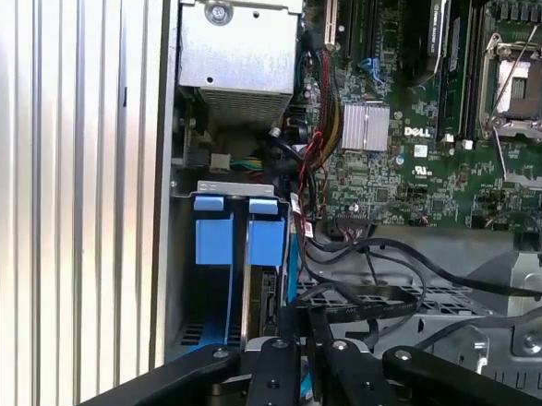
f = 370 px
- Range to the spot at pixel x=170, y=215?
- Approx. 0.204 m.
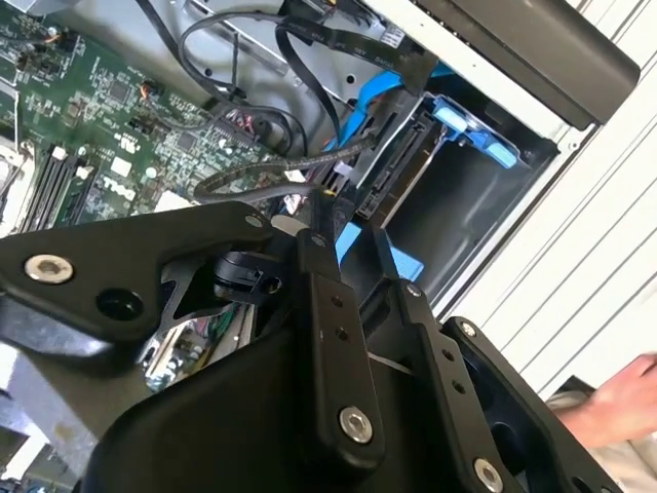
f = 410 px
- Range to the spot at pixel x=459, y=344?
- Approx. 0.114 m.
